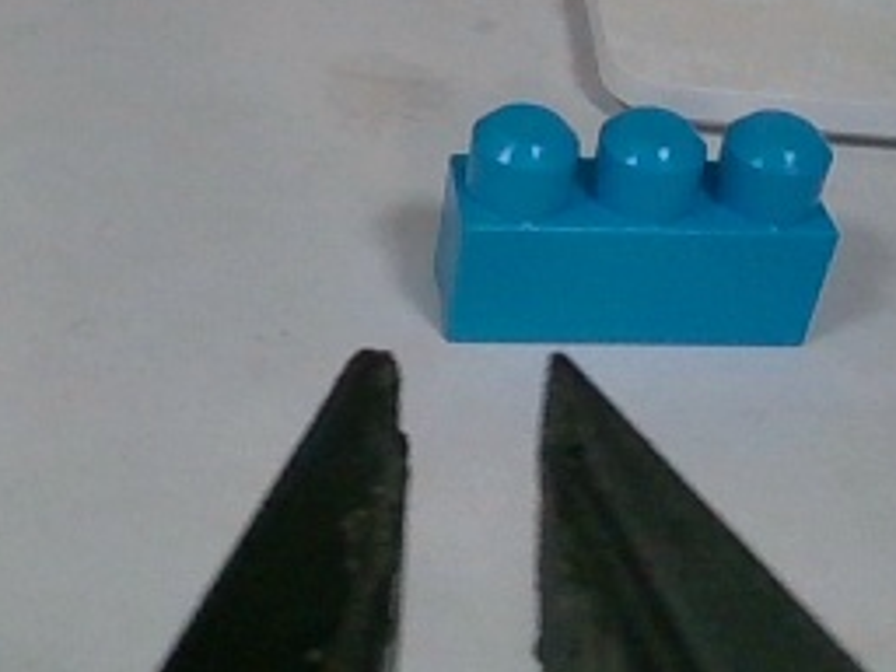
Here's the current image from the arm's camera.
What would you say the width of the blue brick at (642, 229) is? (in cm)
Somewhere near 6.3 centimeters.
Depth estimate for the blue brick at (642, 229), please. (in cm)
About 35.0 centimeters from the camera.
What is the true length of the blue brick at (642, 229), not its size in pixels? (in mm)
100 millimeters, roughly.
